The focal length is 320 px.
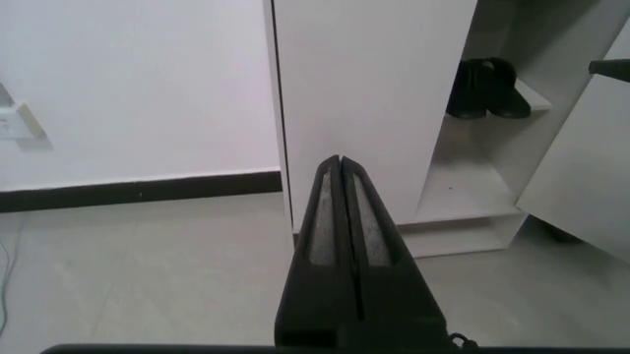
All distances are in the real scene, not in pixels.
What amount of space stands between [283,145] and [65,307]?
25.81 inches

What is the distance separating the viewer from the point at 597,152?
0.566 meters

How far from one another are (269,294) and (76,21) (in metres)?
0.706

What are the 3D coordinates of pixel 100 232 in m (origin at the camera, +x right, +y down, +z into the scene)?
(-0.572, 0.139, 0.859)

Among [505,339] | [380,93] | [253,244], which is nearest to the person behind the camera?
[380,93]

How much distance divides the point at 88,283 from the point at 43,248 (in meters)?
0.188

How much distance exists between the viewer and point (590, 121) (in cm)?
55.1

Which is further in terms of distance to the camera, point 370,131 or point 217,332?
point 217,332

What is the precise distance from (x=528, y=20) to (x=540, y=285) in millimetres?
615

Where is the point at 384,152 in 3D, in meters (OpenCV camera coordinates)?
(0.128, -0.050, 0.569)

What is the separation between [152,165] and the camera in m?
0.864

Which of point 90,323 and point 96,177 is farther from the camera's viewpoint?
point 96,177

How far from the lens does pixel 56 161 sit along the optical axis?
0.826 metres

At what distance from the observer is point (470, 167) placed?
818 mm

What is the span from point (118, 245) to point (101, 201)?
0.522 feet

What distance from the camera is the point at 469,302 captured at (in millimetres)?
745

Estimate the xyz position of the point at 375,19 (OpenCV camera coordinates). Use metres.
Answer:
(0.083, -0.213, 0.418)

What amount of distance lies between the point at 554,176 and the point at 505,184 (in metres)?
0.144

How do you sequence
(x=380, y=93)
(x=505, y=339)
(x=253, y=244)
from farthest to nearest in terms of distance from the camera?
(x=253, y=244), (x=505, y=339), (x=380, y=93)

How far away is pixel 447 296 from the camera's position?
2.474ft

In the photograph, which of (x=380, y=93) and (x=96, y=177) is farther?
(x=96, y=177)

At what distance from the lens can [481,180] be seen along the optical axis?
789 millimetres

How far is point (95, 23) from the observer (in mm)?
645
